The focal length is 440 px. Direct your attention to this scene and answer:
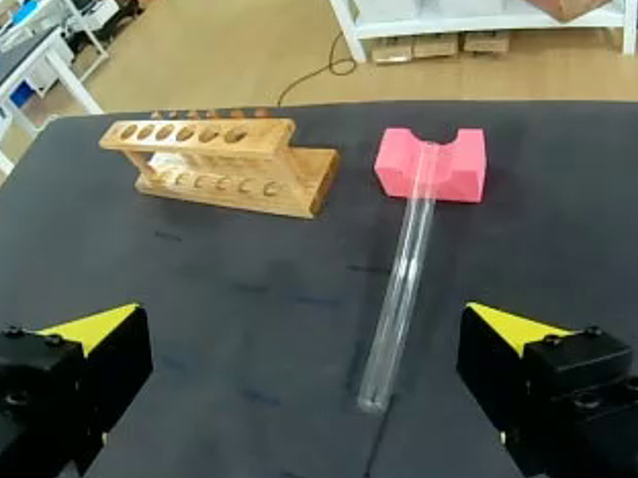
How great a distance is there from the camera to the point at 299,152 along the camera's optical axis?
1.310 feet

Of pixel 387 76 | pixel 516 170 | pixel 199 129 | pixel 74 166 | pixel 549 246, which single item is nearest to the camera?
pixel 549 246

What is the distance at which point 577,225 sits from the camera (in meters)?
0.28

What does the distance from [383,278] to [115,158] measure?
430mm

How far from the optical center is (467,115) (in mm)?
368

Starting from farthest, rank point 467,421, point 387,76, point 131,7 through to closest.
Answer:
1. point 131,7
2. point 387,76
3. point 467,421

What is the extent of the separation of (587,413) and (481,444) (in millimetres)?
203

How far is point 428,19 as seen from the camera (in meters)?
1.43

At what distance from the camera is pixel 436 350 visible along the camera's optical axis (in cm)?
27.5

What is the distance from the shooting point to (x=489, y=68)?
142.0 cm

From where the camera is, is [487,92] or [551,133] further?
[487,92]

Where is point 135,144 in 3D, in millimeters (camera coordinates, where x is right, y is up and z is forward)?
(-178, 87, 386)

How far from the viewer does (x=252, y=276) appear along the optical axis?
0.36 meters

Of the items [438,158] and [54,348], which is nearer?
[54,348]

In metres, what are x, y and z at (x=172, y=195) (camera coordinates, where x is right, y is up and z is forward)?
(-0.159, 0.044, 0.452)

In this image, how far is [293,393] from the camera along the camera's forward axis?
294mm

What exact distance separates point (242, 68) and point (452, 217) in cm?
202.9

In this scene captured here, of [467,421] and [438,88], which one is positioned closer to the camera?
[467,421]

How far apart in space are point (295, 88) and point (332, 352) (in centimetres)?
168.6

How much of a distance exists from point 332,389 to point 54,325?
32.9cm

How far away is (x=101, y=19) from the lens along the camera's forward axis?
10.160 feet

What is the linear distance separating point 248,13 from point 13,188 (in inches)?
89.56

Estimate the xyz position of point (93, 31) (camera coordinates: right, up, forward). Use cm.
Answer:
(-202.4, 174.9, 312.0)
